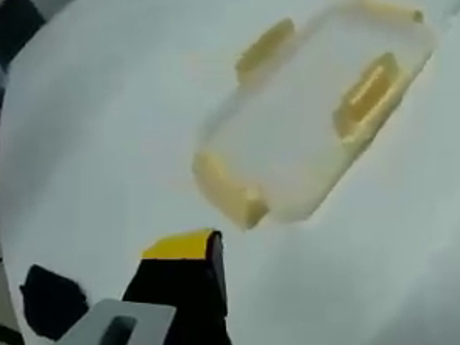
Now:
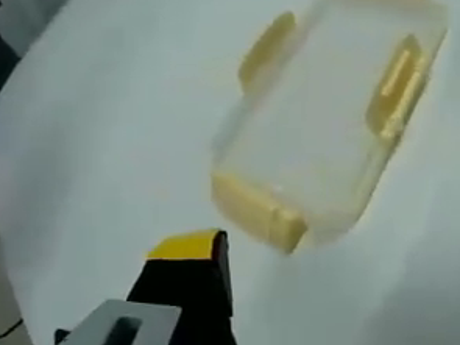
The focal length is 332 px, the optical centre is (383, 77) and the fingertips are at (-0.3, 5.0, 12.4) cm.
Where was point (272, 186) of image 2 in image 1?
[246, 170]
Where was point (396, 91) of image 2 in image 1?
[366, 102]
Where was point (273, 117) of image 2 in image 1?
[259, 110]
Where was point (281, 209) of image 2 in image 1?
[245, 190]
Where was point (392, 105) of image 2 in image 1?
[360, 114]
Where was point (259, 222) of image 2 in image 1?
[227, 199]
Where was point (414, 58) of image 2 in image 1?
[389, 74]
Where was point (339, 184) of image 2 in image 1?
[304, 177]
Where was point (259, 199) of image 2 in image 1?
[229, 178]
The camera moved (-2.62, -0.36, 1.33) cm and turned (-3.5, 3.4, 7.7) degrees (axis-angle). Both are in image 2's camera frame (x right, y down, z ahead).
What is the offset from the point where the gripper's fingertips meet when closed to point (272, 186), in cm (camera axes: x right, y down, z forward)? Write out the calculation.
Match in image 1: (246, 170)
Lens distortion: too large to triangulate
Estimated depth: about 17.5 cm
Right of the camera: about -6.3 cm
Down from the camera: about 6.2 cm
From the fingertips = (right, down, depth) - fingertips = (-6.3, 6.2, 17.5) - (-0.3, 5.0, 12.4) = (-6.0, 1.2, 5.1) cm
Would the fingertips close on that exact spot? no
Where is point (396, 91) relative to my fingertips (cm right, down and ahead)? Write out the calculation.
Match in image 1: (366, 102)
Lens distortion: small
Corrected for the turn = (366, 102) rotated by (3.5, -3.4, -7.7) degrees = (348, 85)
Disparity in x = 348 - 396 = -48 px
Pixels from centre = 348 - 383 = -35 px
Depth = (focal length * move right - pixels from centre * move ahead) / disparity = (332 * (-2.62) - (-35) * 1.33) / (-48) = (-869.84 - (-46.55)) / (-48) = -823.29 / (-48) = 17.2 cm
Right of the camera = (x - centre x) * depth / focal length = (396 - 383) * 17.2 / 332 = 0.7 cm
Down from the camera = (y - centre y) * depth / focal length = (91 - 77) * 17.2 / 332 = 0.7 cm
From the fingertips = (right, down, depth) - fingertips = (0.7, 0.7, 17.2) - (-0.3, 5.0, 12.4) = (1.0, -4.3, 4.8) cm
Would the fingertips close on that exact spot? no
